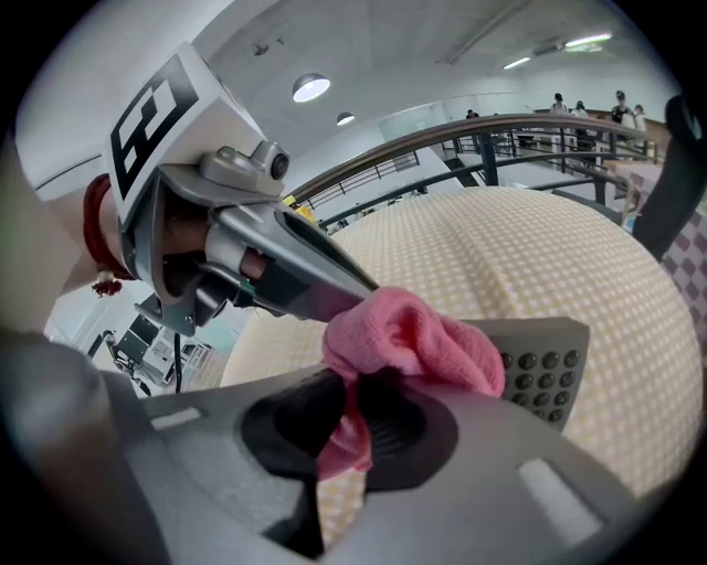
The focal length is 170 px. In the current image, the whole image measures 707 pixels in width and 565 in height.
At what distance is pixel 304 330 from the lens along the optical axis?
1.123 ft

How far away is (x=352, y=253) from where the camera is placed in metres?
0.485

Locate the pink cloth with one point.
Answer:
[415,338]

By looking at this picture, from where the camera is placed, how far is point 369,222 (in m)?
0.616

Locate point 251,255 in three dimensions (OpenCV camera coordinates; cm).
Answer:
(-5.3, -1.4, 7.8)

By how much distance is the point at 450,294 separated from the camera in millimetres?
227

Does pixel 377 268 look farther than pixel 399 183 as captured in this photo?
No

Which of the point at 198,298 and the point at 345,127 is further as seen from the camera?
the point at 345,127

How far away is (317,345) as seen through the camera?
0.293 m

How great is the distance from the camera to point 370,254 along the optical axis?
0.427 m

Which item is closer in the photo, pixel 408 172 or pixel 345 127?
pixel 345 127

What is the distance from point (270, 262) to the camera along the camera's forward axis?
79 mm

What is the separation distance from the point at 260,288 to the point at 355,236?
52.0 cm

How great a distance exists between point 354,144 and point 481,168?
6047 mm

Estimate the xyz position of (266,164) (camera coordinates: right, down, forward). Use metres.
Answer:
(-0.058, -0.078, 0.090)

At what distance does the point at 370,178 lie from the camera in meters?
5.761

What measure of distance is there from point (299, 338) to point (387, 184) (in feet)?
22.659

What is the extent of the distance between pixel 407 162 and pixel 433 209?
6.785 metres
